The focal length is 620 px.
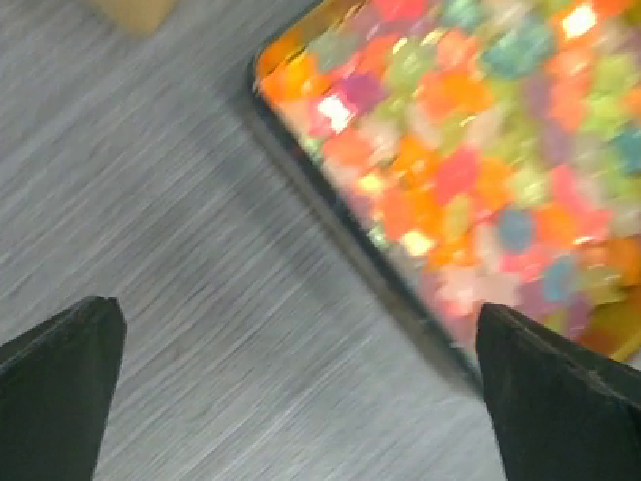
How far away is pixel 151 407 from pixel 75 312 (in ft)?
0.457

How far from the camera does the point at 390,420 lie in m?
0.269

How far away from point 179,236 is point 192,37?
0.084m

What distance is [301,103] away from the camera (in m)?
0.252

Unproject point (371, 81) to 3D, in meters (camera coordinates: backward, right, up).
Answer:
(-0.255, 0.021, 0.065)

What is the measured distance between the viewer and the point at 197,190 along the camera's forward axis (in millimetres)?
260

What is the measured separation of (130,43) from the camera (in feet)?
0.842

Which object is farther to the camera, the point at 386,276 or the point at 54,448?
the point at 386,276

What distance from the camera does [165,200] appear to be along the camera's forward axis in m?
0.258

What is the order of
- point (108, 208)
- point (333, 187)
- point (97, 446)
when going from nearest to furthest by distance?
1. point (97, 446)
2. point (333, 187)
3. point (108, 208)

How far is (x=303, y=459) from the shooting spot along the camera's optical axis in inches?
10.41

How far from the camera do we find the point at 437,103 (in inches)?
10.19

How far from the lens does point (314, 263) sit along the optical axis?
26.5cm

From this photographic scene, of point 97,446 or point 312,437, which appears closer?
point 97,446

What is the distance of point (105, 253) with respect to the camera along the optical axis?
0.837 feet

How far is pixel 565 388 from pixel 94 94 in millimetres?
221

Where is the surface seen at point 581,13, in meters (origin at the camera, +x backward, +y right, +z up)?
(-0.269, 0.113, 0.099)

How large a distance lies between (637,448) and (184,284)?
0.205 meters

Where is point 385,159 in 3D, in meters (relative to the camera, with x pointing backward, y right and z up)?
(-0.256, 0.026, 0.033)

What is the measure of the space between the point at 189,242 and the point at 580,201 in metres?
0.166

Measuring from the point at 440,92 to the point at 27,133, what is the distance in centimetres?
17.1

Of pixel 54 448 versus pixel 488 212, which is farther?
pixel 488 212

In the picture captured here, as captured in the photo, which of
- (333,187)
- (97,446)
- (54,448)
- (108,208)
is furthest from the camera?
(108,208)
